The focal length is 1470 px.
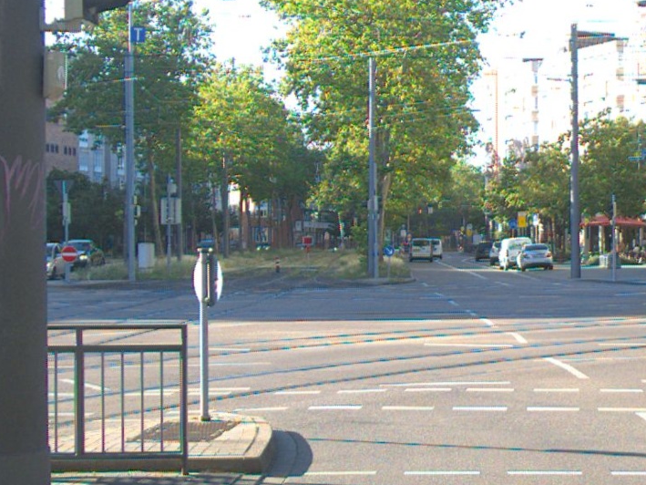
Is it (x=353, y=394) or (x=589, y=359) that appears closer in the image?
(x=353, y=394)

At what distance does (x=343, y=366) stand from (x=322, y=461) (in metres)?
8.74

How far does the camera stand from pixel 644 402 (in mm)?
14388

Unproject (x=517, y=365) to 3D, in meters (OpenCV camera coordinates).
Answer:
(2.52, 1.52, 19.03)

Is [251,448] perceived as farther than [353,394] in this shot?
No

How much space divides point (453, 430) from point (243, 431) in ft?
6.02

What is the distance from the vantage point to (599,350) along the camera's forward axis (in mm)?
21510

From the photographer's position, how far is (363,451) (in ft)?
36.7

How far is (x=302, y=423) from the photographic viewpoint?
42.5ft

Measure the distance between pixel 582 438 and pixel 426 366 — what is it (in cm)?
752

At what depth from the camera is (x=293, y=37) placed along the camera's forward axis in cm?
7652

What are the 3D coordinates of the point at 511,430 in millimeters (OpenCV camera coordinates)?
(1582, 1509, 12286)

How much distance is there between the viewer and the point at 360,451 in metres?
11.1

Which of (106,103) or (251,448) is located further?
(106,103)

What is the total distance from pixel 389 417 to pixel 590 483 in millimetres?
3942

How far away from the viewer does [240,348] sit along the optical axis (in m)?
23.0

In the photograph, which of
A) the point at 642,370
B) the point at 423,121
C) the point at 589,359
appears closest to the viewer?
the point at 642,370

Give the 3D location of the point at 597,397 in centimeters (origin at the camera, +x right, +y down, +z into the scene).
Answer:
(279, 152, 1484)

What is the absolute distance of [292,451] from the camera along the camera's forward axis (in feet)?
37.2

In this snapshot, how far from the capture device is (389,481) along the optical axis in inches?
384

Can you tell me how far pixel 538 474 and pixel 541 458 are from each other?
0.79 m

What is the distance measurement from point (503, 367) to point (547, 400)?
13.5 feet

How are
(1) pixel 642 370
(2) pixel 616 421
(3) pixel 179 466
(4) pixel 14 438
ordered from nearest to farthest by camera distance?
(4) pixel 14 438, (3) pixel 179 466, (2) pixel 616 421, (1) pixel 642 370
